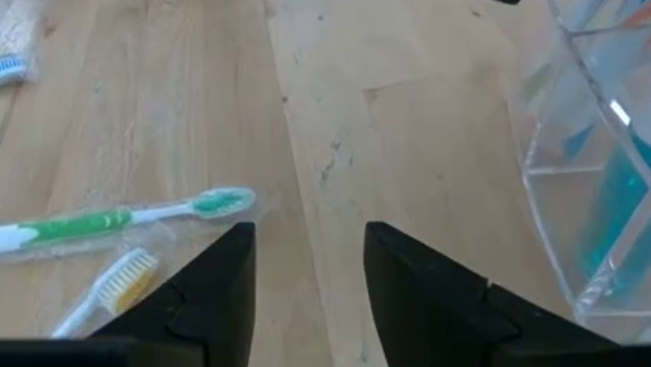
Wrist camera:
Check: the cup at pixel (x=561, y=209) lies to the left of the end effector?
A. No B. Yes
A
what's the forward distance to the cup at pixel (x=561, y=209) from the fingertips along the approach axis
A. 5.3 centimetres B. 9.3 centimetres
B
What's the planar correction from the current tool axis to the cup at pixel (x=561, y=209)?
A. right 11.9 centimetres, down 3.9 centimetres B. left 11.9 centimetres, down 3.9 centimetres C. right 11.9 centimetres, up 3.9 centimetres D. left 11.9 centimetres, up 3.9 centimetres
A
